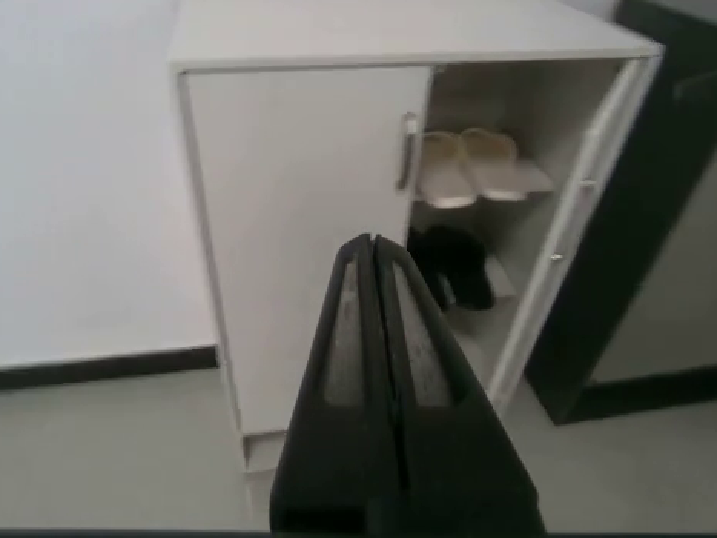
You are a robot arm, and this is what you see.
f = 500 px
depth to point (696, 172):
29.3 inches
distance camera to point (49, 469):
39.0 inches
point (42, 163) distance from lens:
31.4 inches
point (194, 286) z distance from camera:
40.8 inches
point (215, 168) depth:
21.2 inches
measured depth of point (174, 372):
46.3 inches
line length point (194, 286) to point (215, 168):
21.8 inches
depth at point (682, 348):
43.6 inches
